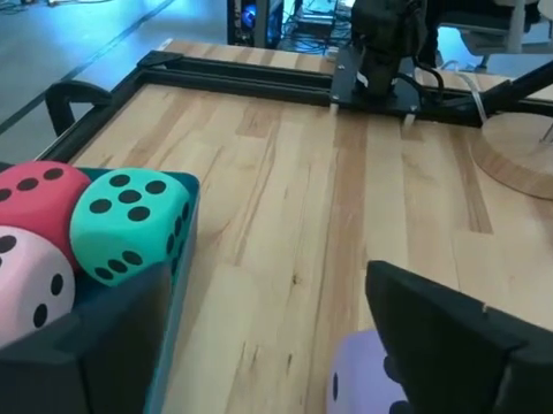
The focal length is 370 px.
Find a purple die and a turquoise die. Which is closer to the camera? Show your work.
Purple die: at (364, 392), depth: about 19.5 cm
Turquoise die: at (130, 214), depth: about 28.4 cm
Depths: 19.5 < 28.4
Closer to the camera: purple die
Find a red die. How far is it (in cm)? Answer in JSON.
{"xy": [28, 199], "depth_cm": 29.4}
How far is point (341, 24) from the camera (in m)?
2.468
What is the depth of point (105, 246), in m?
0.283
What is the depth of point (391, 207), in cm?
40.9
